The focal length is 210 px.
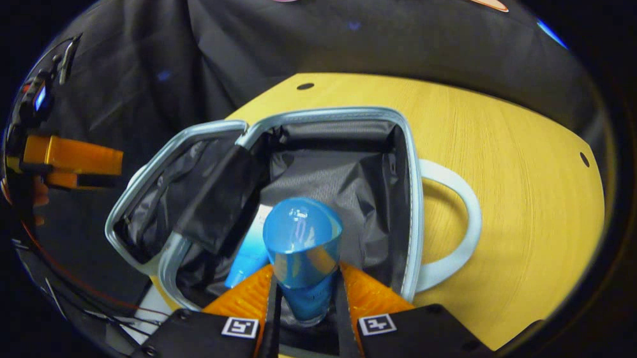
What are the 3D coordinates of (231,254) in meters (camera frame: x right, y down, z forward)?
(-0.110, 0.110, 0.232)

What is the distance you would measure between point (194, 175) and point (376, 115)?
0.326 m

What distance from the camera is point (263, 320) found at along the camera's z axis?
0.230 ft

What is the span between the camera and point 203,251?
0.199m

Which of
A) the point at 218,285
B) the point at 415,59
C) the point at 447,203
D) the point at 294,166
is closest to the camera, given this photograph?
the point at 218,285

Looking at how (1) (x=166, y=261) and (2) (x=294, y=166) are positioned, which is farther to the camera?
(2) (x=294, y=166)

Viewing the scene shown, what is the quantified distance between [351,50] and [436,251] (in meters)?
0.665

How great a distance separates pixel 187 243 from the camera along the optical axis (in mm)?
180

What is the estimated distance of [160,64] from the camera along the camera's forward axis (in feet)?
2.073

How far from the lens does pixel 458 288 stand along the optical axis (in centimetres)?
16.2

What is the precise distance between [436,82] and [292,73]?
1.828 ft

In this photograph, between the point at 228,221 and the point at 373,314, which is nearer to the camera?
the point at 373,314

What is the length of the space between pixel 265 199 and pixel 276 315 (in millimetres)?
221

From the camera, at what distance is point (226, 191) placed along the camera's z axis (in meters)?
0.249

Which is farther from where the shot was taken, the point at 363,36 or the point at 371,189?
the point at 363,36

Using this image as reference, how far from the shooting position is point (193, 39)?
0.710m

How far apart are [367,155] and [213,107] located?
1052 mm

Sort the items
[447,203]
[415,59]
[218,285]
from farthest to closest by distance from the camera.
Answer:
[415,59] > [447,203] > [218,285]

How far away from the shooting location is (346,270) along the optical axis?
0.125m

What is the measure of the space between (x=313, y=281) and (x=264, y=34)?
0.909 m

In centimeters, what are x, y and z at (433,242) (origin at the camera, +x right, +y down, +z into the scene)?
(14.1, 8.6, 21.3)

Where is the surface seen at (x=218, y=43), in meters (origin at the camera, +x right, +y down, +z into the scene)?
(-0.480, -0.771, 0.722)

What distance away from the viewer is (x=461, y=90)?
1.483 feet
